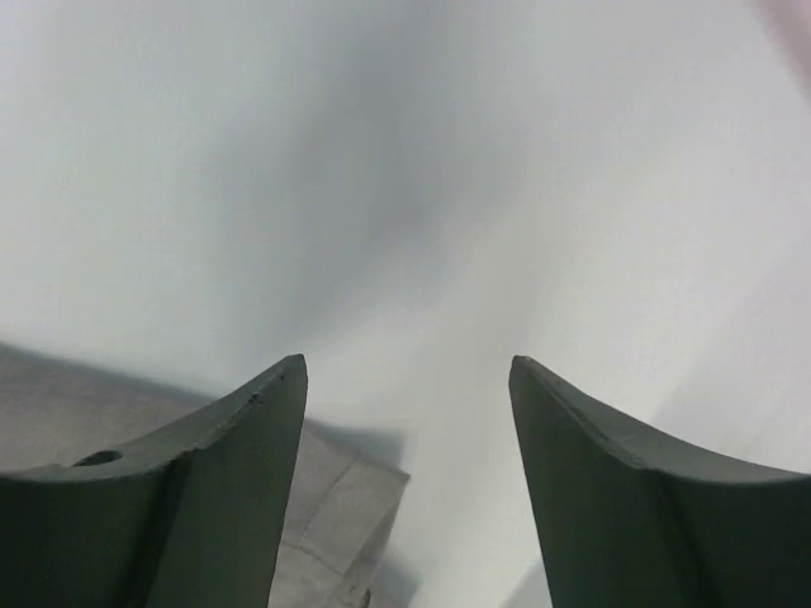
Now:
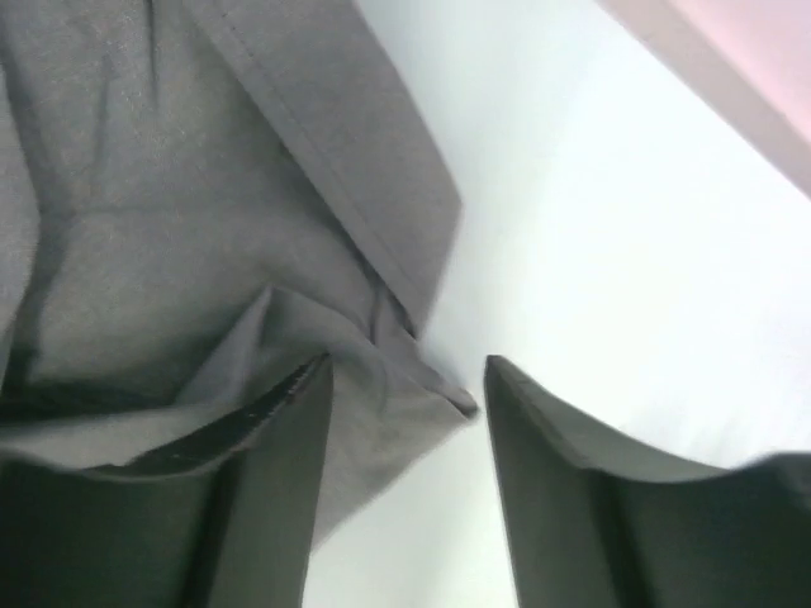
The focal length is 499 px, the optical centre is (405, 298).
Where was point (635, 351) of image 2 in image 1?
[699, 316]
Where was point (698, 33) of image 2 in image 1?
out of view
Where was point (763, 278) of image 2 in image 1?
out of view
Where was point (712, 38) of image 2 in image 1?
out of view
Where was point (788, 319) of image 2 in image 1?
out of view
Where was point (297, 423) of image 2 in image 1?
on the gripper
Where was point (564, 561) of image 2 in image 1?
on the gripper
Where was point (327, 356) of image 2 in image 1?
on the gripper
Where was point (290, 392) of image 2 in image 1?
on the gripper
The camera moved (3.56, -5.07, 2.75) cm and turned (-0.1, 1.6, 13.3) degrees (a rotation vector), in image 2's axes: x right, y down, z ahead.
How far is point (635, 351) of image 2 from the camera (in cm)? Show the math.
Same point in image 1: (699, 316)
Lens distortion: small
Without the rotation = (699, 316) rotated by (0.1, -1.6, -13.3) degrees = (677, 249)
Disparity in y = 249 - 351 = -102 px
Pixels from centre = 249 - 298 = -49 px
Depth = (focal length * move down - pixels from centre * move ahead) / disparity = (499 * (-5.07) - (-49) * 2.75) / (-102) = (-2529.93 - (-134.75)) / (-102) = -2395.18 / (-102) = 23.5 cm
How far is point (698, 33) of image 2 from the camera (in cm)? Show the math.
Same point in image 1: out of view, so can't triangulate
Depth by eye ~ 20.8 cm
